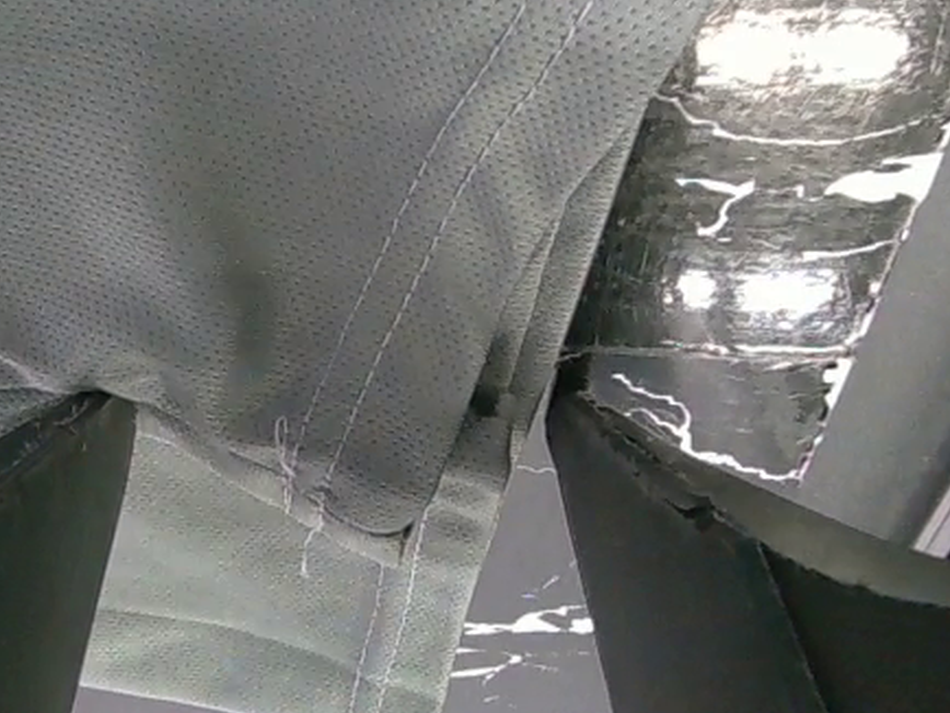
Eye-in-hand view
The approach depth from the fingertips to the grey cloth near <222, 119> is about 11 mm.
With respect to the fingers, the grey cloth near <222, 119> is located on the left.
